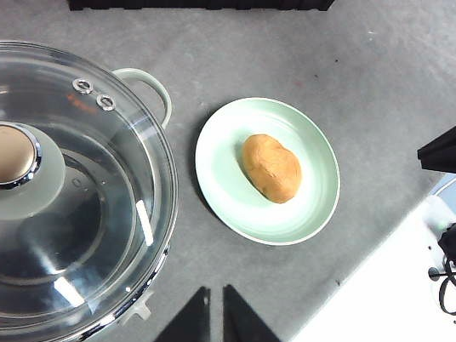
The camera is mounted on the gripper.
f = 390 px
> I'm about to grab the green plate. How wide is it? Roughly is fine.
The estimated width of the green plate is 20 centimetres.
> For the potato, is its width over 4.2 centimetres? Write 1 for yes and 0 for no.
1
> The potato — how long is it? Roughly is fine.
Along its longest axis, the potato measures 9 centimetres.
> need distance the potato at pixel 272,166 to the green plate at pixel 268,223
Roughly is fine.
Between the potato at pixel 272,166 and the green plate at pixel 268,223, the distance is 8 centimetres.
